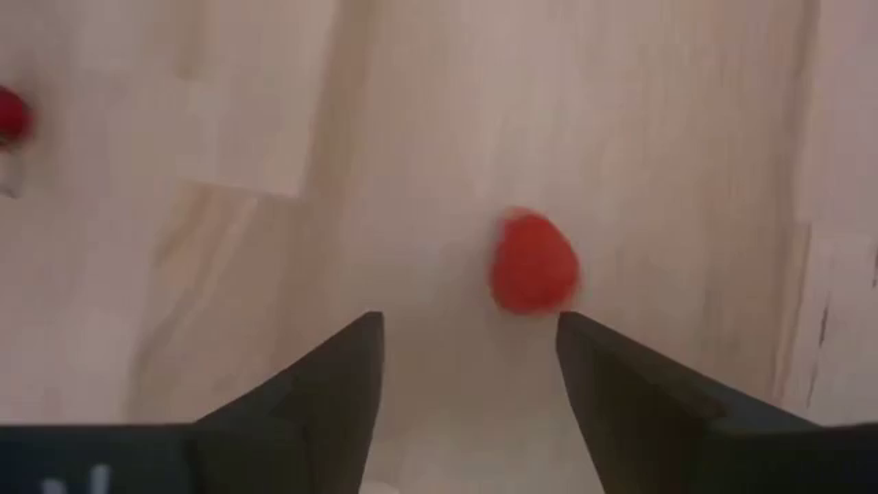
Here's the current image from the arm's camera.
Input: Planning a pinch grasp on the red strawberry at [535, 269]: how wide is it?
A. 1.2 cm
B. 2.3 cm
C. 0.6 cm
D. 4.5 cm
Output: B.
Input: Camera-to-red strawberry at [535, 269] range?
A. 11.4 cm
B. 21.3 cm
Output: A.
